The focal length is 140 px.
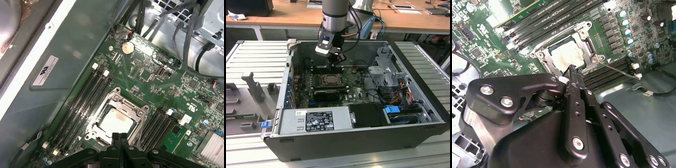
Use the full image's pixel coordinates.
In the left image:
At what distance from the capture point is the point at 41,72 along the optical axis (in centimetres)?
11.6

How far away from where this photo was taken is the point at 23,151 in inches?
7.30

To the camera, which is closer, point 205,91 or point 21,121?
point 21,121

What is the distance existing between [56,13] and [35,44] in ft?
0.073

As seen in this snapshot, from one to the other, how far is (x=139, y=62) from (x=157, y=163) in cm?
15.8

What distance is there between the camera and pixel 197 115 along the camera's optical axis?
0.227m

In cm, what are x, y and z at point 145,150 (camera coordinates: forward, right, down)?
(22.6, 5.6, 10.6)

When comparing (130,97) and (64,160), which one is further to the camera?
(130,97)

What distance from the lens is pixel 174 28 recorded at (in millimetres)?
242

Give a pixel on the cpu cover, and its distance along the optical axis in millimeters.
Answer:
(121,100), 227 millimeters

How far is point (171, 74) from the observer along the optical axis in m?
0.225

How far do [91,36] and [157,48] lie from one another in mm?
115

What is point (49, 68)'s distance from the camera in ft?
0.413

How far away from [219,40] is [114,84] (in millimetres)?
146

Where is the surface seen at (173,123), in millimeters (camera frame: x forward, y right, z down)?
(221, 100, 60)

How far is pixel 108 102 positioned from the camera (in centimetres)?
22.7

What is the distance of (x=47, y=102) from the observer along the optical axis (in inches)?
6.58
